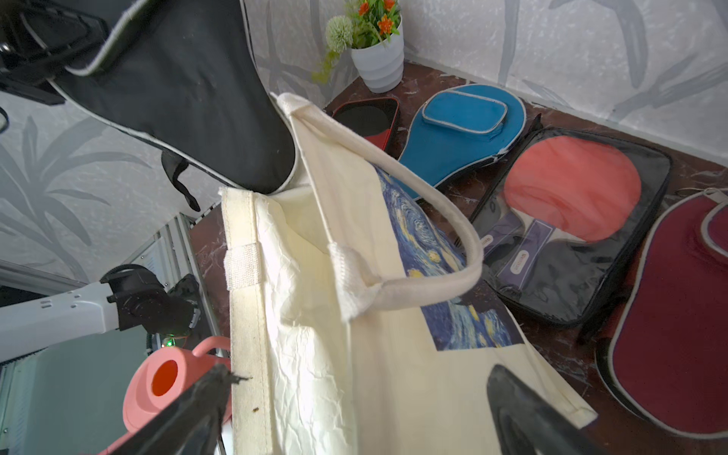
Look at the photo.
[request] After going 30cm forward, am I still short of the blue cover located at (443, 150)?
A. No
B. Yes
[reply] B
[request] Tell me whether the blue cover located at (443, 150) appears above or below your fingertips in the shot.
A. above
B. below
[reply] A
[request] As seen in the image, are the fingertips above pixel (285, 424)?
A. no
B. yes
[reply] B
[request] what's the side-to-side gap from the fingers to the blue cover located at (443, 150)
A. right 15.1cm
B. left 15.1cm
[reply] A
